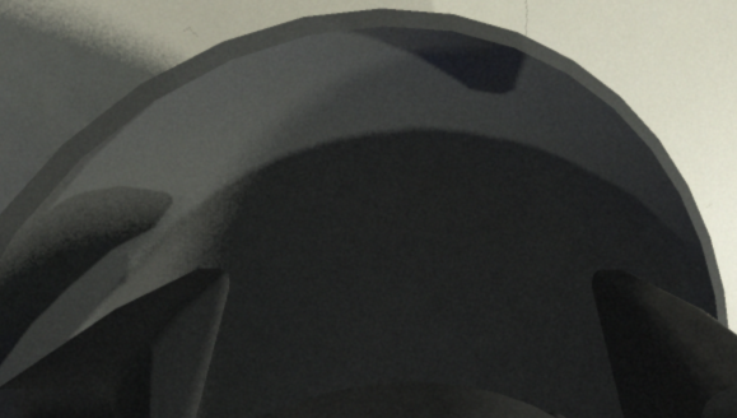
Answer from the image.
Has the bowl near 327,231 got more than 10 cm of space between it and the camera?
Yep.
Quick one: depth of the surface at 279,388 (centimetres)? Number only.
16.8
Tell me the distance between the surface at 331,63 and the bowl near 327,231. (Unit: centimetres) Number only.
5.8
Determine whether the surface at 407,116 is positioned at a distance of less than 6 cm from the camera.
Nope.
How far away does the surface at 307,264 sit from the point where this was shot (centimetres)? Number only.
16.8
Estimate how far from the lens the surface at 331,63 is. (Unit: centimetres) Number only.
12.2
